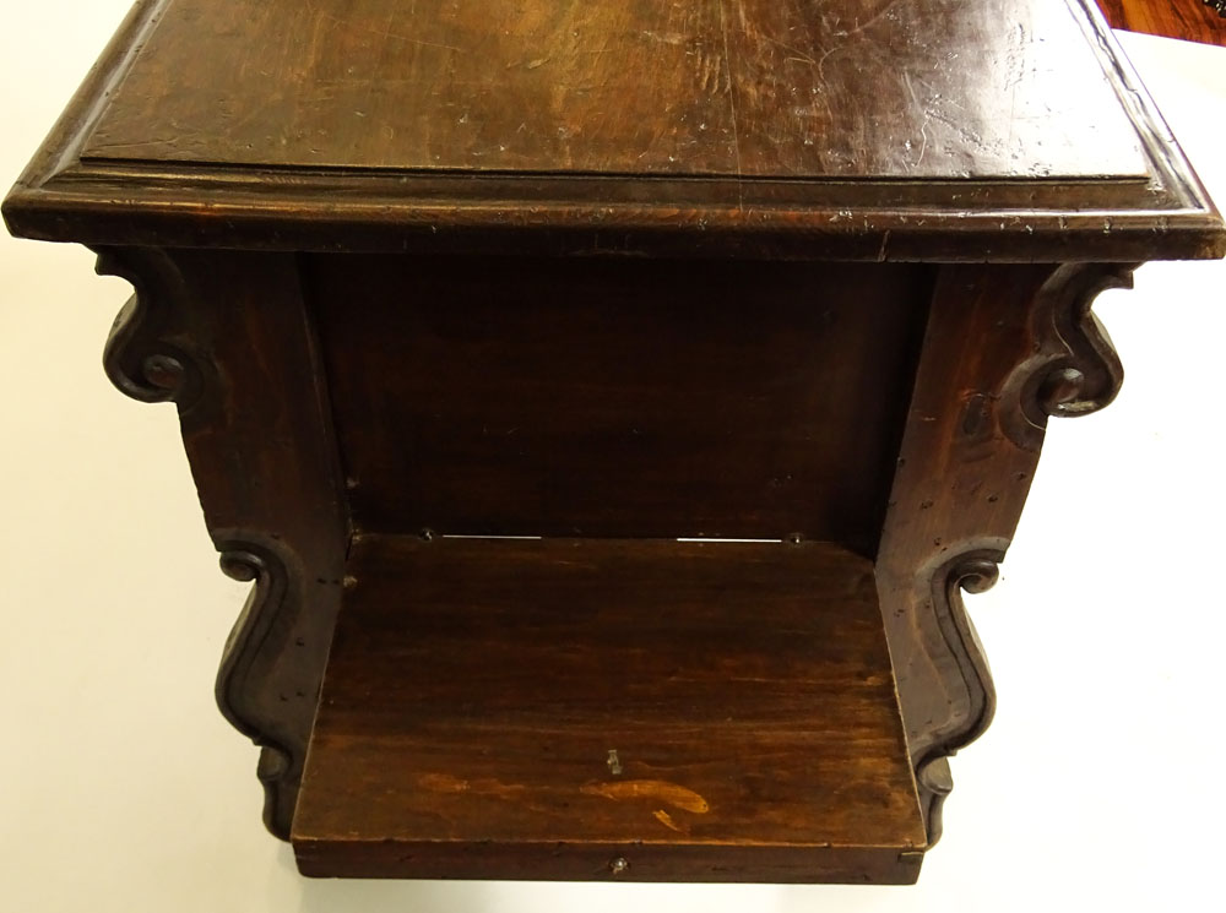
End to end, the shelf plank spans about 1.6 feet.
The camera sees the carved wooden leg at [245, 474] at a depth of 5.7 feet.
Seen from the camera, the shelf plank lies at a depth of 5.8 feet.
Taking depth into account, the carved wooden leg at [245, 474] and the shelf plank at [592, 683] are 1.1 feet apart.
